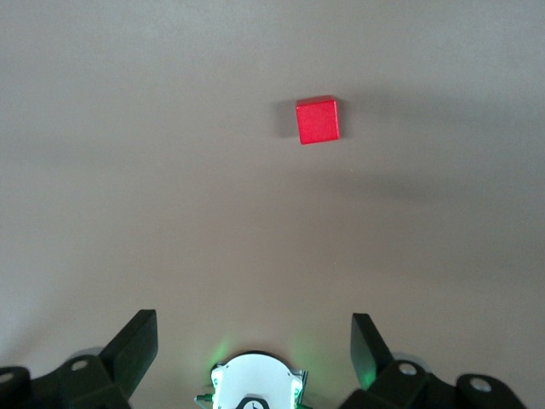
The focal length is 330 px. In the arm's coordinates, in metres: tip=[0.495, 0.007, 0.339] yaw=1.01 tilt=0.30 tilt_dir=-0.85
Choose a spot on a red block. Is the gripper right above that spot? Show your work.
Red block: pixel (317, 112)
Going straight down, the gripper lands at: (287, 163)
Error right in the picture ≈ 0.039 m
Error up in the picture ≈ 0.077 m
Picture right, in the arm's axes = (cos(yaw), sin(yaw)) = (cos(1.01), sin(1.01)) = (0.532, 0.847)
Picture up, in the arm's axes = (-sin(yaw), cos(yaw)) = (-0.847, 0.532)
Move = error right × picture right + error up × picture up = 0.039 × (0.532, 0.847) + 0.077 × (-0.847, 0.532) = (-0.044, 0.074) m
New position = tip + move = (0.495, 0.007) + (-0.044, 0.074) = (0.451, 0.081) m
Distance to move = √((-0.044)² + 0.074²) = 0.086 m
Lined up (within 0.02 m)? 0.086 ≥ 0.02, so no
